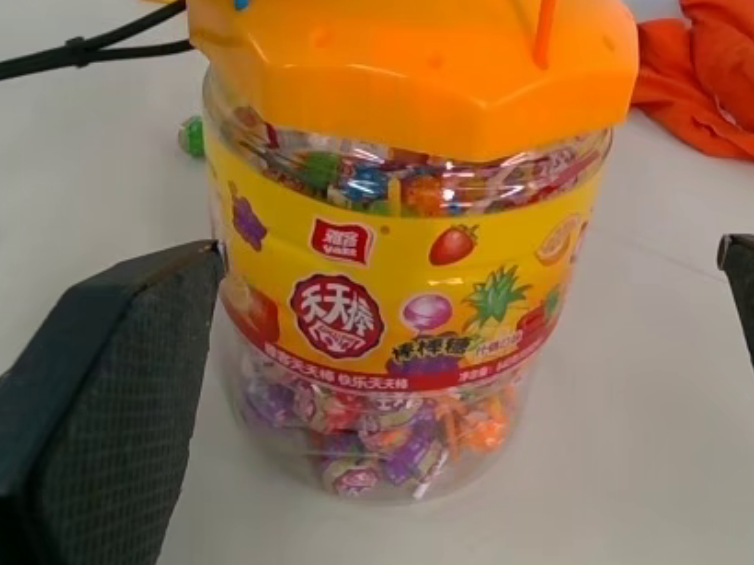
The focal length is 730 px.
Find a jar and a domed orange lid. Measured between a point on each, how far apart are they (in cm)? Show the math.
Jar: at (403, 242), depth ≈ 20.8 cm
Domed orange lid: at (387, 26), depth ≈ 18.4 cm
Offset in the image plane ≈ 5.5 cm
Depth offset = 20.8 - 18.4 = 2.4 cm
Straight-line distance = sqrt(offset in the image plane^2 + depth offset^2) = sqrt(5.5^2 + 2.4^2) = 6.0 cm
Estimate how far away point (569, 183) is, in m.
0.22
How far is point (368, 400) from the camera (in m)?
0.26
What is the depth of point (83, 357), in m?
0.06
